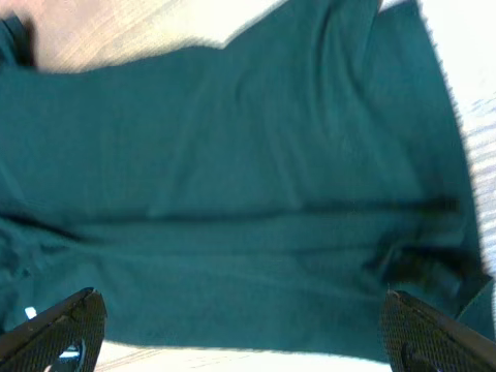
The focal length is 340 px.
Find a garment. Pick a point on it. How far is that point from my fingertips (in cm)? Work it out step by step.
Where the fingertips would meet: pixel (241, 307), depth ≈ 9.5 cm
Garment: pixel (227, 184), depth ≈ 29.1 cm
Forward = object depth - fingertip depth = 29.1 - 9.5 = 19.6 cm
Right of the fingertips ≈ -1.2 cm
Down from the fingertips ≈ -3.5 cm
Straight-line distance = √(forward² + right² + down²) = √(19.6² + (-1.2)² + (-3.5)²) = 19.9 cm
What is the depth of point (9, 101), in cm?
36.8
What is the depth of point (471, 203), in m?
0.23
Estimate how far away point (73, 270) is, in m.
0.36
